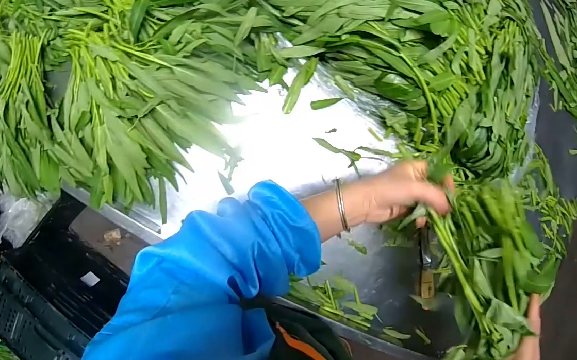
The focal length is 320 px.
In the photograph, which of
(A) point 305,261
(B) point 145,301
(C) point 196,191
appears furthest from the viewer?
(C) point 196,191

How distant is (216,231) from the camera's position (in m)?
0.298

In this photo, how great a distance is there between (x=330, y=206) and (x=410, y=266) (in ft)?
0.915

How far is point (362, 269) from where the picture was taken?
53.5 centimetres

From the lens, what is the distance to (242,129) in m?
0.498

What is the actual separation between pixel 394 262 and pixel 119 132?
506 mm

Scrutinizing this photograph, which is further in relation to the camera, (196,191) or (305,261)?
(196,191)

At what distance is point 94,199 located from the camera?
445 mm

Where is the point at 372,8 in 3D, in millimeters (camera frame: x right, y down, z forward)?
(128, -232, 385)

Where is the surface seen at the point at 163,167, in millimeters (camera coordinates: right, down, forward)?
(-197, -19, 475)

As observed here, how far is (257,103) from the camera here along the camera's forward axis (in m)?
0.495

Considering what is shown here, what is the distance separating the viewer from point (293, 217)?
316mm

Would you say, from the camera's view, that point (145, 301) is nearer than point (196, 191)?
Yes

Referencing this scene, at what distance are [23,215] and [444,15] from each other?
1589 millimetres

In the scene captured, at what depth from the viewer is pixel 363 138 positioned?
51.9cm

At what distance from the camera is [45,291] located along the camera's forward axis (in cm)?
80.7

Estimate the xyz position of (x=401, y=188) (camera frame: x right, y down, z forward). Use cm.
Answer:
(12.4, 1.0, 33.1)

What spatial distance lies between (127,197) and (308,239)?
0.335m

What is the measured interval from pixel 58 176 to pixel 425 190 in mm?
563

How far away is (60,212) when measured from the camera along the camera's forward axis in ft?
3.330

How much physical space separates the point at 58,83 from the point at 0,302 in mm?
1042

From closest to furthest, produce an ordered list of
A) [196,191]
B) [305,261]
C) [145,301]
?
[145,301], [305,261], [196,191]
